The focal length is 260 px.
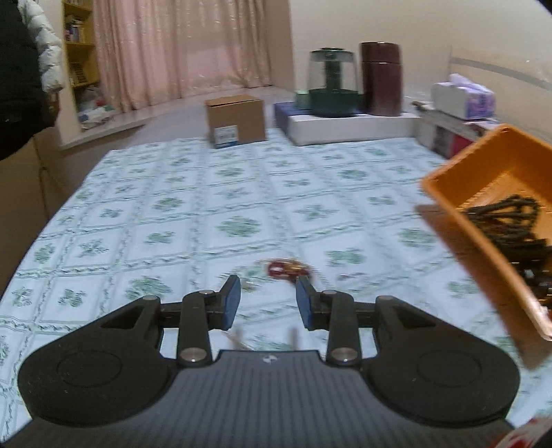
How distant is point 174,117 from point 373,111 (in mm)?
775

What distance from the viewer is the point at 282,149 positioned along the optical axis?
0.522 meters

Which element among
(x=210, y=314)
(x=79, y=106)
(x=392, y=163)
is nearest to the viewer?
(x=210, y=314)

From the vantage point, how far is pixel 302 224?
0.299 meters

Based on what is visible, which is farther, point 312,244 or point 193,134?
point 193,134

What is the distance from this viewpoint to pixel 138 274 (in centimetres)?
24.1

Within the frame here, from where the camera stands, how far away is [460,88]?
0.343 meters

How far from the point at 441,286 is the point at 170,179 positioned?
434mm

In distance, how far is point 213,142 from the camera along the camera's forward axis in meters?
0.562

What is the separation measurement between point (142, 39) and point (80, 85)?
1.958 ft

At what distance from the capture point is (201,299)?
0.298 feet

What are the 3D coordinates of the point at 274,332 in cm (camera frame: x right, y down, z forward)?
(0.4, 8.7, 18.4)

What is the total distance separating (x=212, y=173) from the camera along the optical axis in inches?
17.48

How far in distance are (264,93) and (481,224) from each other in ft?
4.639

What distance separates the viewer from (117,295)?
21.6cm

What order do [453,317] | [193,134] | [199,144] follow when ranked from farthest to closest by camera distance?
[193,134], [199,144], [453,317]

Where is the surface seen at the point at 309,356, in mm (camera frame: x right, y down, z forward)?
(10, 36, 59)

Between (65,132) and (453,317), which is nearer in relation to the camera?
(453,317)

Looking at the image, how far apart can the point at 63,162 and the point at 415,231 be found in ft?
5.681

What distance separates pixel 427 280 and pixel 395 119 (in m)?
0.471

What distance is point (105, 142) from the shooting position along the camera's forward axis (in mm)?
1214

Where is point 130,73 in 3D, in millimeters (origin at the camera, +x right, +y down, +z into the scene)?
(-1088, -1135, 1566)
